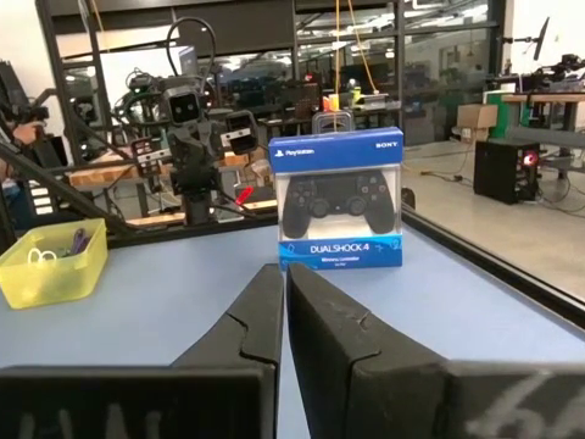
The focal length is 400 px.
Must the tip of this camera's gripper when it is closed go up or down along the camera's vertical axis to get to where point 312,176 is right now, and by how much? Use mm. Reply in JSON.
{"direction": "up", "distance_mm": 75}

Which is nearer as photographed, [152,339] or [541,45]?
[152,339]

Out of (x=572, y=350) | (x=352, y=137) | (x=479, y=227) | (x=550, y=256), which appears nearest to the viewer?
(x=572, y=350)

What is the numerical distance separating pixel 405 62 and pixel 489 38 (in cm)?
106.7

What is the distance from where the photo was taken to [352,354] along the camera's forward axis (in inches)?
2.44

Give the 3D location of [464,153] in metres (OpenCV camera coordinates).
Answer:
(1.982, -0.770, 4.753)

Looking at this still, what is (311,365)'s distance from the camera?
0.268ft

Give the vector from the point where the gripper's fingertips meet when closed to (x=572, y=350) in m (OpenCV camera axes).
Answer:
(0.243, 0.097, 0.256)

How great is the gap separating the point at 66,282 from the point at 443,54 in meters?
5.296

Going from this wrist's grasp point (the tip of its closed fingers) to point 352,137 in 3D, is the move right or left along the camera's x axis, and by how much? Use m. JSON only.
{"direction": "right", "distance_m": 0.075}

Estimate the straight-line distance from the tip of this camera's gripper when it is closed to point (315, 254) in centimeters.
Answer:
44.9

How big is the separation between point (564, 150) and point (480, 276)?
3.574 m

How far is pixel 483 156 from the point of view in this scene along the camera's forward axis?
333.4 cm

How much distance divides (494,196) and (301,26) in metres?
2.767

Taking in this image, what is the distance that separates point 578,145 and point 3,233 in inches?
137.92

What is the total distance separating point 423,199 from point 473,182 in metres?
0.430

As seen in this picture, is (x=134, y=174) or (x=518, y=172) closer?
(x=134, y=174)

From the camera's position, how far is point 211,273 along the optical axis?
576 millimetres

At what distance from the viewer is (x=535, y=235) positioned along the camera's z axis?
2.605m

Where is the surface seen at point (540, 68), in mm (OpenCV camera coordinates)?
(1994, -1217, 3351)

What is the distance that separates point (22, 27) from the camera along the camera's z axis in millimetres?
3413

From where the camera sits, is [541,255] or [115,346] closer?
[115,346]

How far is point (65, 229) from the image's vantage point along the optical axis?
65.3cm

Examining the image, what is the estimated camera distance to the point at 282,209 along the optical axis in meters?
0.559

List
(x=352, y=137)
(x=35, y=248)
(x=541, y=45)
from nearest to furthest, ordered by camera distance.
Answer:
(x=352, y=137) → (x=35, y=248) → (x=541, y=45)

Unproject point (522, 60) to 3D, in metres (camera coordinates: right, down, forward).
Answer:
(2.082, -1.450, 3.762)

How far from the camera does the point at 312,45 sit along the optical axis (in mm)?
4534
